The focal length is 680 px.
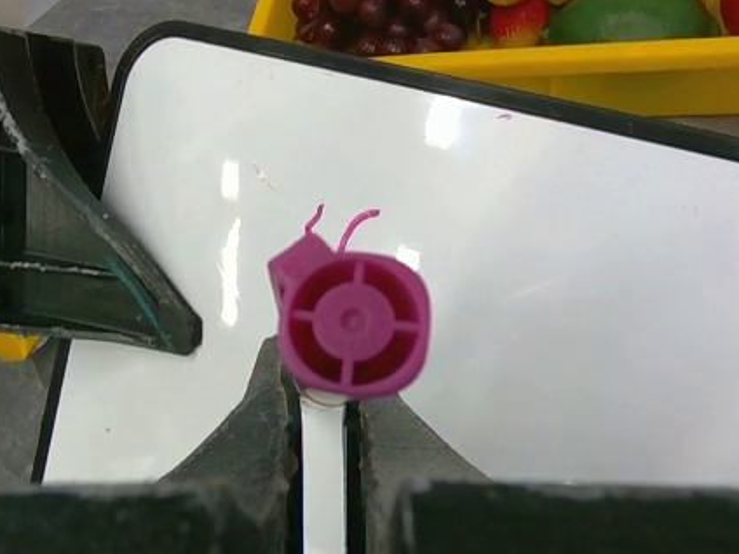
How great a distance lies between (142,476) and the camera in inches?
9.60

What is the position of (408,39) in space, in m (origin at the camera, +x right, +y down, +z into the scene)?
(0.024, -0.150, 0.431)

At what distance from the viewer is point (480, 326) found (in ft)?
0.64

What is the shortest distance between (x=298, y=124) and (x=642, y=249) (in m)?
0.11

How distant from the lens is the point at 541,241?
18.7cm

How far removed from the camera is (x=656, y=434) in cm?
17.6

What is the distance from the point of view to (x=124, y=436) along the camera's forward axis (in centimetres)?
24.7

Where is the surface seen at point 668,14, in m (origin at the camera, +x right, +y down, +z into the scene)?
(0.163, -0.143, 0.376)

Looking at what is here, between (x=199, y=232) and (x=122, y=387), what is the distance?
0.07 m

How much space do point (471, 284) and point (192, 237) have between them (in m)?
0.10

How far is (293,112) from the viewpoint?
0.22 metres

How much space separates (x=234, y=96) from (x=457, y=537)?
20.9 centimetres

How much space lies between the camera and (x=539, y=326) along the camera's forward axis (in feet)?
0.61

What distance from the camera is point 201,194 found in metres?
0.23

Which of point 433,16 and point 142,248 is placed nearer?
point 142,248

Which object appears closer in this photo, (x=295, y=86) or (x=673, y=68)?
(x=295, y=86)

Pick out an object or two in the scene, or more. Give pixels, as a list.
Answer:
- marker [352, 317]

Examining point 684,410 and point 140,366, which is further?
point 140,366
